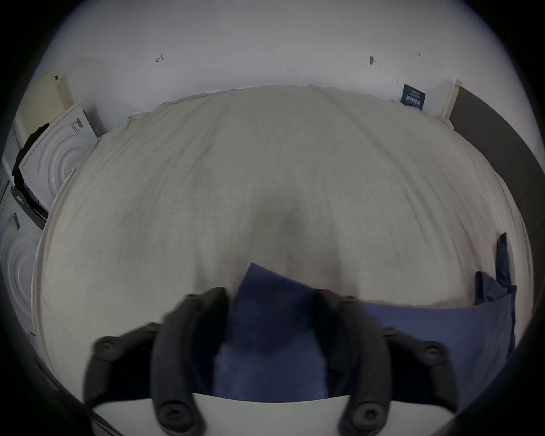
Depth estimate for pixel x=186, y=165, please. 19.2 cm or so.
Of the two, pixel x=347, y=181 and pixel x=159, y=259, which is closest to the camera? pixel x=159, y=259
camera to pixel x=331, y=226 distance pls It's roughly 13.5 cm from the lens.
